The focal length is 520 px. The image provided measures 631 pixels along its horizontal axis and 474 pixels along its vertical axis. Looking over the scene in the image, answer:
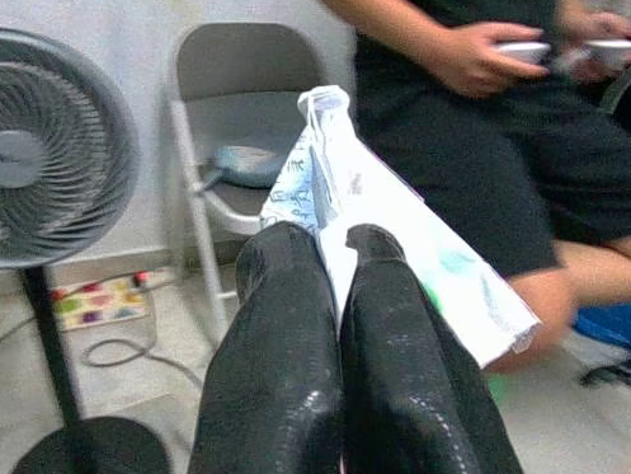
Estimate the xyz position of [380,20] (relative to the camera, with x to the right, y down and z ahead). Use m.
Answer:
(0.090, -0.303, 0.722)

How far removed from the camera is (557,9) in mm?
807

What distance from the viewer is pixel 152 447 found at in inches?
36.81

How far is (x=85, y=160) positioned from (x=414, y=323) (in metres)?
0.569

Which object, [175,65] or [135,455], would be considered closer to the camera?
[135,455]

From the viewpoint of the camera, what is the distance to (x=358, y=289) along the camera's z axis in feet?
0.237

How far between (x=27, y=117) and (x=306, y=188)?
51.8 cm

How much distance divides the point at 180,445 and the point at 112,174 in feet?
1.973

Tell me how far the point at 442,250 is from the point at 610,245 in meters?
0.823

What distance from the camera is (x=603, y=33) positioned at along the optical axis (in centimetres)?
82.6

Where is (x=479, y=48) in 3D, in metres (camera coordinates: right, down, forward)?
(0.212, -0.245, 0.677)

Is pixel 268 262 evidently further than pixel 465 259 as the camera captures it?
No

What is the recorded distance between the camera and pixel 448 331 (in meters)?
0.067

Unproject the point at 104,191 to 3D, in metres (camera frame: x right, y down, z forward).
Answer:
(-0.242, -0.052, 0.576)

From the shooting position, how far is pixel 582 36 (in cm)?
84.5

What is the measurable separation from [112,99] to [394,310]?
55.7 cm

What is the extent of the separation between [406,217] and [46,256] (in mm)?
554

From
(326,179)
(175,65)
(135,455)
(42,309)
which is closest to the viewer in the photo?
(326,179)

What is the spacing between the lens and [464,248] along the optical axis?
11.3cm

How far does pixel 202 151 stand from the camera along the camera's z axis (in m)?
1.216

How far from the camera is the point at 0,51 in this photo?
0.489m

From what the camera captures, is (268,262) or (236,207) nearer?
(268,262)

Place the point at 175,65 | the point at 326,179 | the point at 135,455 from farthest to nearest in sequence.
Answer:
the point at 175,65, the point at 135,455, the point at 326,179
